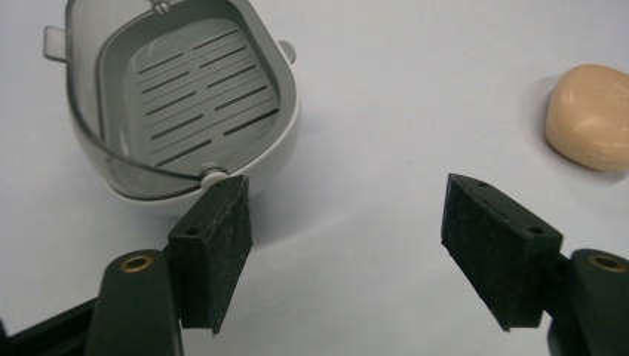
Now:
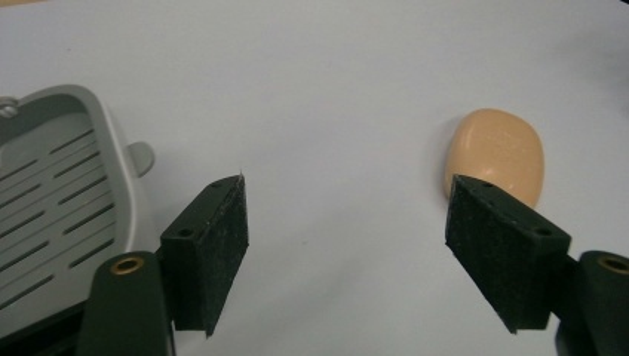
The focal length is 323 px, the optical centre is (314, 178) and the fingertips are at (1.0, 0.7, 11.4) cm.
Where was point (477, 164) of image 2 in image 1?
[584, 115]
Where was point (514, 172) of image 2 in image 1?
[624, 123]
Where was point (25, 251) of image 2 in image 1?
[181, 122]
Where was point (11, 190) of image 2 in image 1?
[162, 75]
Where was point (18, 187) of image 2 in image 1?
[168, 73]
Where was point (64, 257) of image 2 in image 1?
[218, 127]
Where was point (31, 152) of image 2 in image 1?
[178, 46]
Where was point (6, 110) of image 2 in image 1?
[161, 6]
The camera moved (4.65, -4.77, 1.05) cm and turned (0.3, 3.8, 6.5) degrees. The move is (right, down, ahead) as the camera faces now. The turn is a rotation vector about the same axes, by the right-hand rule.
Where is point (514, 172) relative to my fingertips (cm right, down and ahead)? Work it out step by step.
Match in image 1: (624, 123)
Lens distortion: small
Without the rotation = (624, 123) rotated by (-0.3, -3.8, -6.5) degrees = (578, 96)
Parallax in y = 96 - 172 = -76 px
Pixels from centre = 96 - 178 = -82 px
Depth = (focal length * move down - pixels from centre * move ahead) / parallax = (323 * (-4.77) - (-82) * 1.05) / (-76) = (-1540.71 - (-86.1)) / (-76) = -1454.61 / (-76) = 19.1 cm
Right of the camera = (x - centre x) * depth / focal length = (514 - 314) * 19.1 / 323 = 11.8 cm
Down from the camera = (y - centre y) * depth / focal length = (172 - 178) * 19.1 / 323 = -0.4 cm
Offset = (right, down, depth) - fingertips = (11.8, -0.4, 19.1) - (1.0, 0.7, 11.4) = (10.8, -1.1, 7.7) cm
Between the fingers? no
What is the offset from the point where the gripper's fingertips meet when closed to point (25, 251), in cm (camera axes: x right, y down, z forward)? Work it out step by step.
Match in image 1: (181, 122)
Lens distortion: small
Without the rotation = (181, 122) rotated by (-0.3, -3.8, -6.5) degrees = (150, 139)
Parallax in x = 150 - 25 = 125 px
Pixels from centre = 150 - 314 = -164 px
Depth = (focal length * move right - pixels from centre * move ahead) / parallax = (323 * 4.65 - (-164) * 1.05) / 125 = (1501.95 - (-172.2)) / 125 = 1674.15 / 125 = 13.4 cm
Right of the camera = (x - centre x) * depth / focal length = (25 - 314) * 13.4 / 323 = -12.0 cm
Down from the camera = (y - centre y) * depth / focal length = (251 - 178) * 13.4 / 323 = 3.0 cm
Offset = (right, down, depth) - fingertips = (-12.0, 3.0, 13.4) - (1.0, 0.7, 11.4) = (-13.0, 2.3, 2.0) cm
Between the fingers? no
